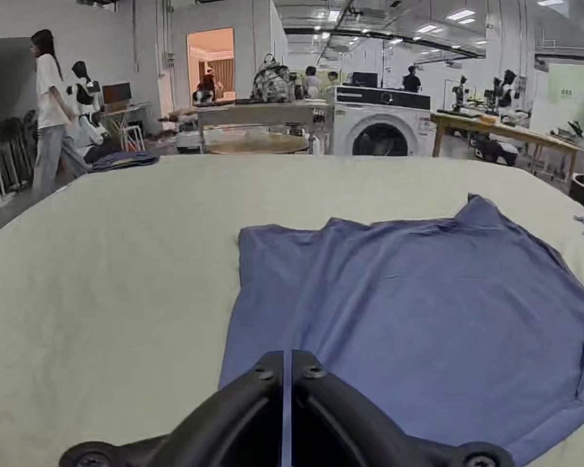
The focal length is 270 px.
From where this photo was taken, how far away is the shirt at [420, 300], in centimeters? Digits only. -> 34.9
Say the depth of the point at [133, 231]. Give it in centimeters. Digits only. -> 49.2
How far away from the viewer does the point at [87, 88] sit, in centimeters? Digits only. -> 250.5
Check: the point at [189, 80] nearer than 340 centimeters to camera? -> No
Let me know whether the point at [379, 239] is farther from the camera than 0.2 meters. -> Yes
